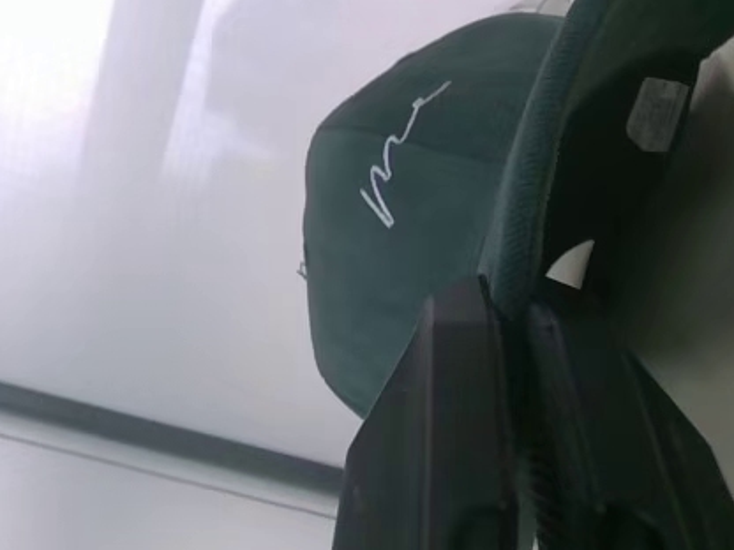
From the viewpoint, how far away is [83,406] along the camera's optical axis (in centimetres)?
89.0

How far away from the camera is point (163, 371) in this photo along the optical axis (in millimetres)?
882

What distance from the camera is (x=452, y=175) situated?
0.206 m

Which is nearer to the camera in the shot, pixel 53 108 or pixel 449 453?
pixel 449 453

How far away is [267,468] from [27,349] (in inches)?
12.68

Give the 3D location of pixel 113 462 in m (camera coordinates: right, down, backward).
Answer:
(-0.308, 0.230, -0.898)

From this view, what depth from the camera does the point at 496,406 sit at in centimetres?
6.7

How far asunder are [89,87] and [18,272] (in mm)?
244

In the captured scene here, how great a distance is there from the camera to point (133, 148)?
762 millimetres

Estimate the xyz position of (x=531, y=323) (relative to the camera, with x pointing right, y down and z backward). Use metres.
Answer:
(0.019, 0.006, -0.081)

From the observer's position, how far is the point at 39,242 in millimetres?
819

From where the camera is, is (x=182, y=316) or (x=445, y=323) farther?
(x=182, y=316)

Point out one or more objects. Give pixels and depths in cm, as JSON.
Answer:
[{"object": "cap", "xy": [401, 201], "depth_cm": 21.9}]

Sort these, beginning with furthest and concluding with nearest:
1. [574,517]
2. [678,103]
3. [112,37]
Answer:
1. [112,37]
2. [678,103]
3. [574,517]

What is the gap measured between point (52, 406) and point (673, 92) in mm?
861

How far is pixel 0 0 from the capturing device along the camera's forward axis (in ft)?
2.288

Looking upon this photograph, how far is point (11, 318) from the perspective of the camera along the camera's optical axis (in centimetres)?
86.4

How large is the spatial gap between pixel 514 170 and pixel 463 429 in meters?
0.039
